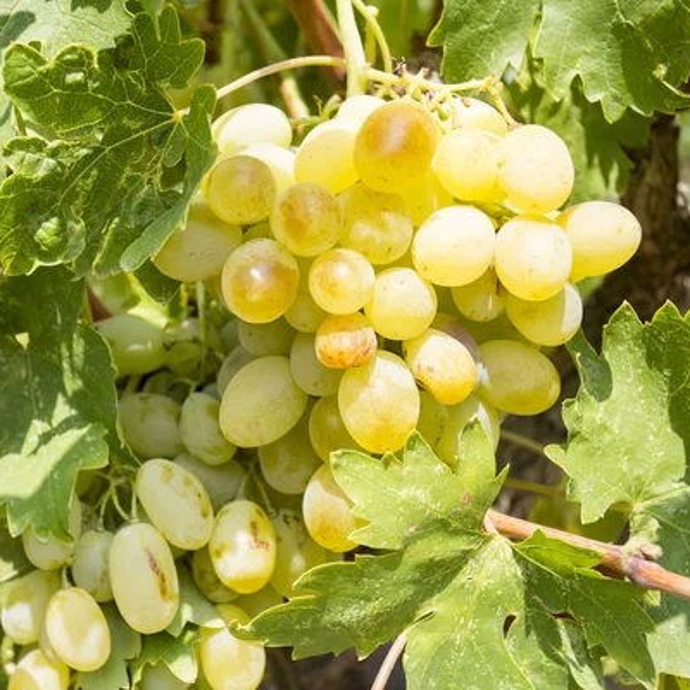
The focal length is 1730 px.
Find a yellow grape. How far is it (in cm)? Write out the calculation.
Pixel: (380, 402)
Edge pixels: (378, 352), (380, 452)
Span in pixels = sqrt((380 - 378)^2 + (452 - 352)^2) = 100 px
Actual span: about 2.2 cm
Distance from the camera = focal length * actual span / span in pixels = 1730 * 2.2 / 100 = 38.1 cm
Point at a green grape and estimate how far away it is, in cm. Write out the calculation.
Pixel: (144, 578)
Edge pixels: (133, 525), (154, 632)
Span in pixels = sqrt((154 - 133)^2 + (632 - 525)^2) = 109 px
Actual span: about 2.5 cm
Distance from the camera = focal length * actual span / span in pixels = 1730 * 2.5 / 109 = 39.7 cm
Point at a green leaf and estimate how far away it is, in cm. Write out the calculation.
Pixel: (102, 150)
Edge pixels: (26, 271), (175, 12)
Span in pixels = sqrt((175 - 26)^2 + (271 - 12)^2) = 299 px
Actual span: about 6.6 cm
Distance from the camera = focal length * actual span / span in pixels = 1730 * 6.6 / 299 = 38.2 cm
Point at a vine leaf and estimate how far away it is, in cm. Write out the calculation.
Pixel: (21, 402)
Edge pixels: (11, 530), (38, 271)
Span in pixels = sqrt((38 - 11)^2 + (530 - 271)^2) = 260 px
Actual span: about 6.3 cm
Distance from the camera = focal length * actual span / span in pixels = 1730 * 6.3 / 260 = 41.9 cm
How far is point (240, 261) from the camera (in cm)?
38.1
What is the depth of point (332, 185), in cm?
38.8
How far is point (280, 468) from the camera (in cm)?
40.9
